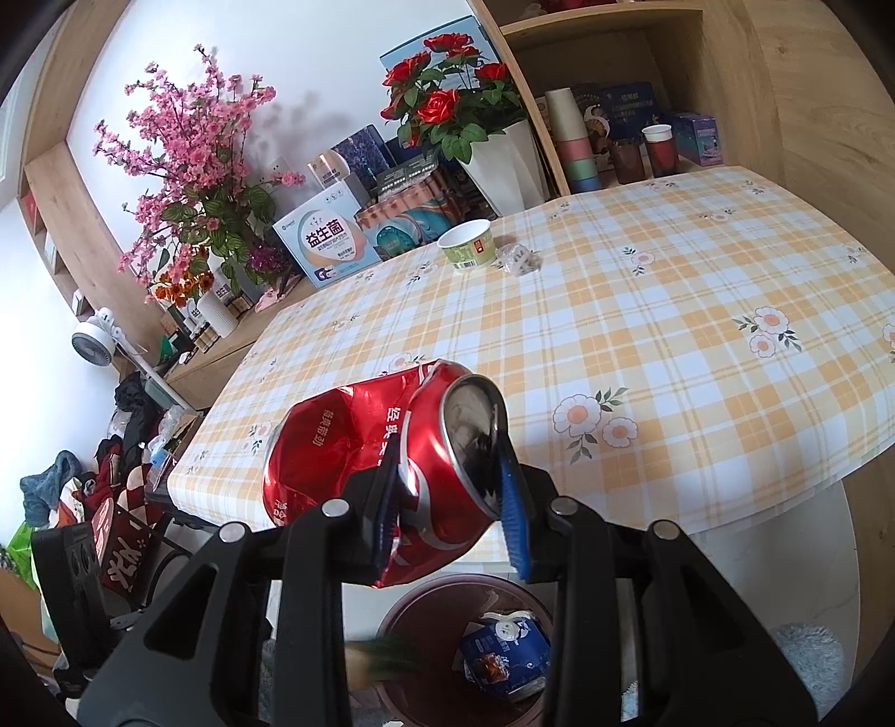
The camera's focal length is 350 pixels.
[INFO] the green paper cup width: 2.9 inches
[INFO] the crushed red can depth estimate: 5.6 inches
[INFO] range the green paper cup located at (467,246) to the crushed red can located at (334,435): 15.3 inches
